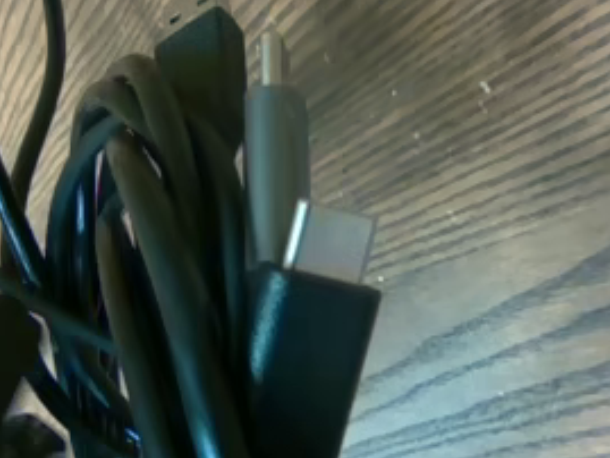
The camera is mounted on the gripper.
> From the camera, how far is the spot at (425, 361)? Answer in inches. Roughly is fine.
roughly 8in
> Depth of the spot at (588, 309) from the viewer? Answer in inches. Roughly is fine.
roughly 6in
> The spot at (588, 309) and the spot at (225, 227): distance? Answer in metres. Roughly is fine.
roughly 0.09m
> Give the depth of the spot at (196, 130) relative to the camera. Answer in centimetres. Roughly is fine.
roughly 10cm
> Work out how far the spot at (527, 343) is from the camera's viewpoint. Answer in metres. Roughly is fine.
roughly 0.17m
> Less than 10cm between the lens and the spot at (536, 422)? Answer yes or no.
no
